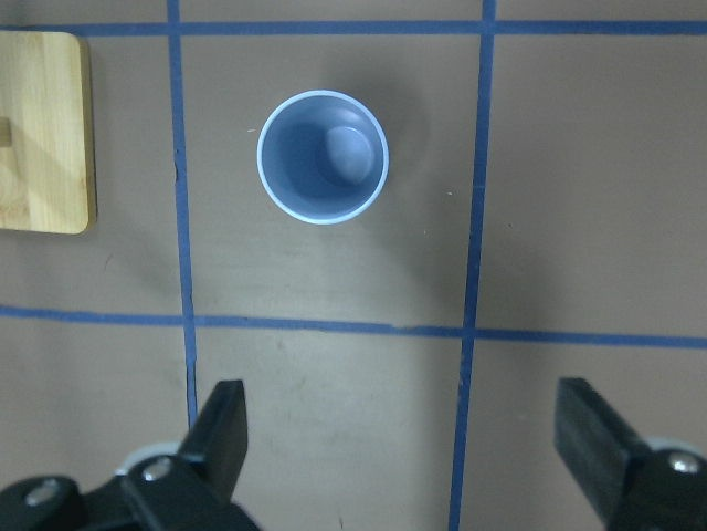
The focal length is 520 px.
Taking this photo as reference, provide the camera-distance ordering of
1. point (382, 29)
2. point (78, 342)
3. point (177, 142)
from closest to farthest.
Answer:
point (382, 29), point (177, 142), point (78, 342)

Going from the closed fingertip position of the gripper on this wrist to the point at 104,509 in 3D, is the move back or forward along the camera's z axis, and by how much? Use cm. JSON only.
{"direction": "back", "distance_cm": 6.3}

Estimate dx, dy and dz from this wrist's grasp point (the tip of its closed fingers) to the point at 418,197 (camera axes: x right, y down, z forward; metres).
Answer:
(0.033, -0.091, 0.248)

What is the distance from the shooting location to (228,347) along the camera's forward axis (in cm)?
44.8

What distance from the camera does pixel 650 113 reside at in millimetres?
379

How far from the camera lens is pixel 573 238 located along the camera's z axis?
1.319ft

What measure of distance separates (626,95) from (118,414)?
50.0 cm

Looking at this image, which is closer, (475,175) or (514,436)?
(475,175)

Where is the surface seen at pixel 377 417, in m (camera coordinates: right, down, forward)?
(0.013, 0.133, 0.448)

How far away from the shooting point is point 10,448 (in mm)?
489

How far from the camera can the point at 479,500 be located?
45.5cm

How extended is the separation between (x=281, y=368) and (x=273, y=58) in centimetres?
25.4

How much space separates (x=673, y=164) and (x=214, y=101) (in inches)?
13.89

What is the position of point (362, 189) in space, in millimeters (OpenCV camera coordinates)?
(1, -56, 391)

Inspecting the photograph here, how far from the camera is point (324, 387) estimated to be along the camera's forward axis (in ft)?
1.467

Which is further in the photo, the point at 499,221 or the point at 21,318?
the point at 21,318

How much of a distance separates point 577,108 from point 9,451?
23.10 inches

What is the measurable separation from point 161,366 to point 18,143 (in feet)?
0.718

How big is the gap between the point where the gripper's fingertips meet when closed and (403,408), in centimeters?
29.9

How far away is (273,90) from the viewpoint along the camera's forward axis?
40.1 centimetres

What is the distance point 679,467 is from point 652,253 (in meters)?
0.347

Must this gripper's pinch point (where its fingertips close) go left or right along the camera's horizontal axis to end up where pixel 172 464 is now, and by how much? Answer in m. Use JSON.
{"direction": "left", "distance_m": 0.049}

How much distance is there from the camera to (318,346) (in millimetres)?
440

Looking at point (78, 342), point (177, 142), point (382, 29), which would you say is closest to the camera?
point (382, 29)

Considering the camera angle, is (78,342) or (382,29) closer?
(382,29)

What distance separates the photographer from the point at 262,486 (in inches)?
18.59

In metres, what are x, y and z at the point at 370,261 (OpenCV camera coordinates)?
(0.007, -0.002, 0.421)
